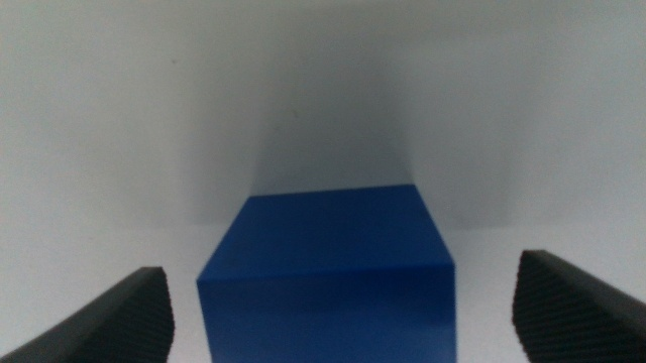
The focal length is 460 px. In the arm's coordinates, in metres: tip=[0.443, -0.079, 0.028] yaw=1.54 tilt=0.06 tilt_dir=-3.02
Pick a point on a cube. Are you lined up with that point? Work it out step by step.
Cube: pixel (328, 274)
Going straight down, the gripper lands at: (337, 300)
Error right in the image ≈ -0.001 m
Error up in the image ≈ 0.011 m
Image right, in the arm's axes = (cos(yaw), sin(yaw)) = (cos(1.54), sin(1.54)) = (0.031, 1.000)
Image up, in the arm's axes = (-sin(yaw), cos(yaw)) = (-1.000, 0.031)
Move = error right × image right + error up × image up = -0.001 × (0.031, 1.000) + 0.011 × (-1.000, 0.031) = (-0.011, -0.001) m
New position = tip + move = (0.443, -0.079) + (-0.011, -0.001) = (0.432, -0.080) m
Distance to move = √((-0.011)² + (-0.001)²) = 0.011 m
Lined up (within 0.02 m)? 0.011 < 0.02, so yes
